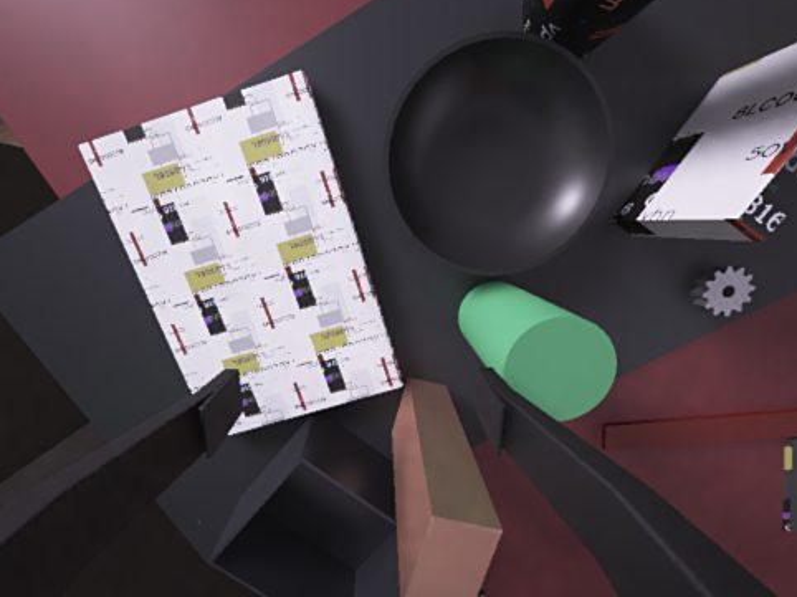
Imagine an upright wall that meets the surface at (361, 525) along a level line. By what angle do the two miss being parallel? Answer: About 90 deg
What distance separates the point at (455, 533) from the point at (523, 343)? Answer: About 77 mm
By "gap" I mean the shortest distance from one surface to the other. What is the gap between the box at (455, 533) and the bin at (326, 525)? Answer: About 19 mm
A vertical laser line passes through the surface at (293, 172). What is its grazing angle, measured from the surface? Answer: About 90 deg
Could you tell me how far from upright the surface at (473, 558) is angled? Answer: About 90 deg
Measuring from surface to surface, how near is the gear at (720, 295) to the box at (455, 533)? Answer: About 177 mm
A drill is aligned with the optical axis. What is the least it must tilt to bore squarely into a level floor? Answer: About 14 deg
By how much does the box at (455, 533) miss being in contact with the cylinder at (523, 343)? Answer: About 36 mm
